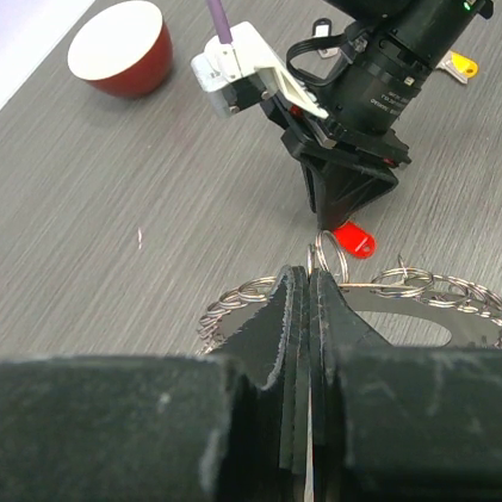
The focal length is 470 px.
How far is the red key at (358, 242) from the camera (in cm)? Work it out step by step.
Actual size ≈ 3.6 cm
Edges: (337, 229), (373, 252)
Size in the image = √((373 - 337)² + (252 - 229)²) = 43 px
Depth = focal length × actual size / size in the image = 470 × 3.6 / 43 = 39.3 cm
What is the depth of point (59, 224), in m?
0.487
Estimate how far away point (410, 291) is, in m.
0.170
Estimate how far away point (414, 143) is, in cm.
42.2
